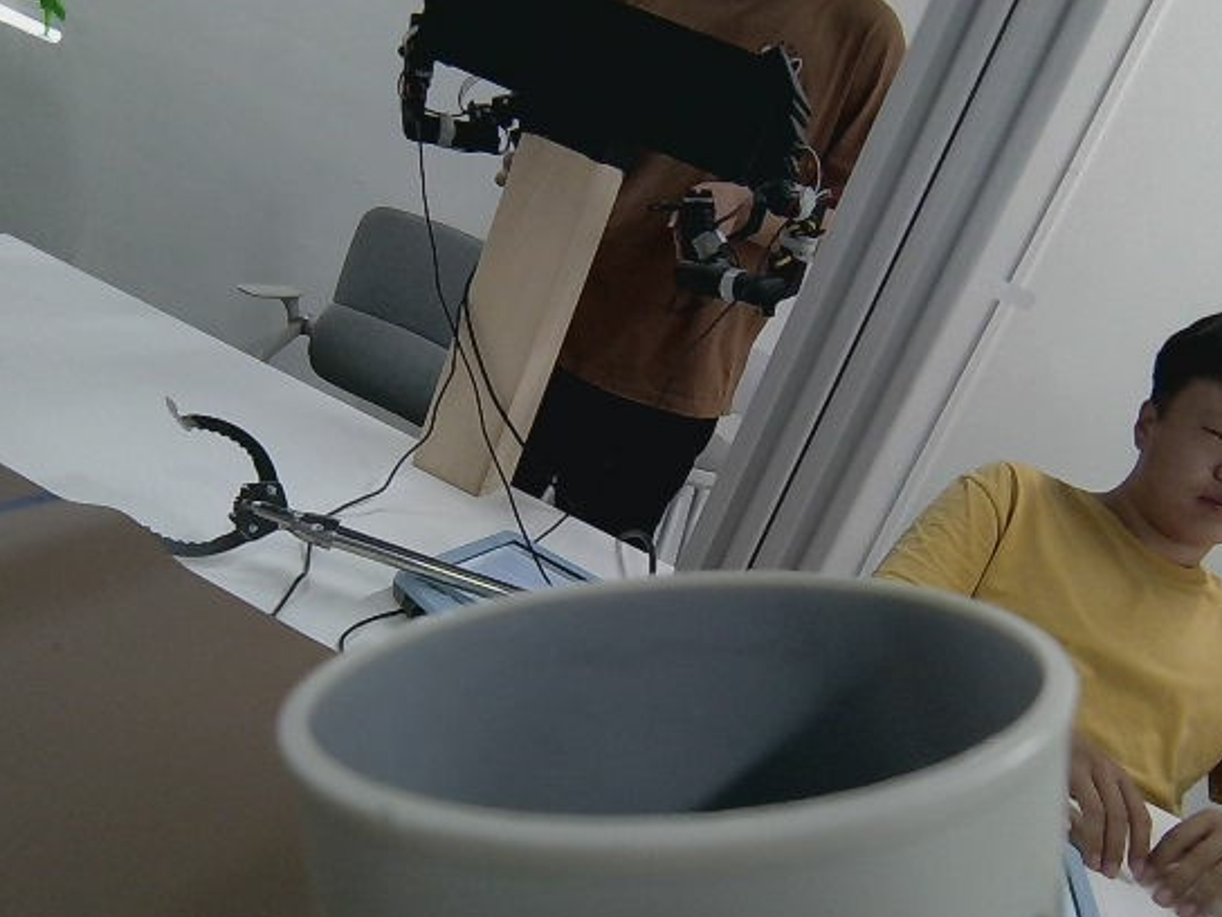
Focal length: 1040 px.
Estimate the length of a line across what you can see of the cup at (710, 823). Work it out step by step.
Actual span ≈ 7.1 cm
Opposite edges: (306, 823), (1061, 823)
Span in the image = 1061 - 306 = 755 px
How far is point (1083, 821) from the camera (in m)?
0.947
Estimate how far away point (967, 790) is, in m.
0.088
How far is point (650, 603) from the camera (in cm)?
15.0
